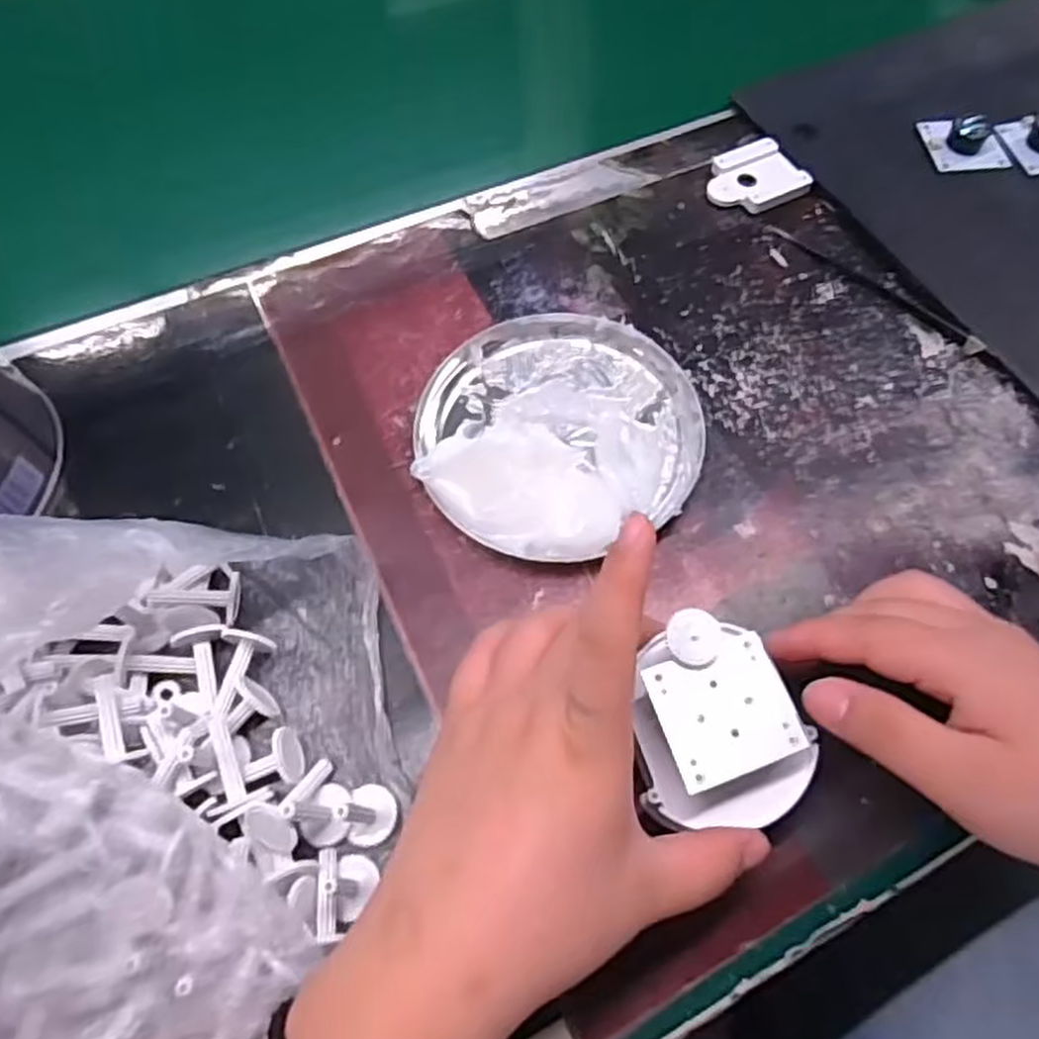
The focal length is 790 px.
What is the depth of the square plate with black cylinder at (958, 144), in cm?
46.3
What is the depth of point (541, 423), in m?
0.342
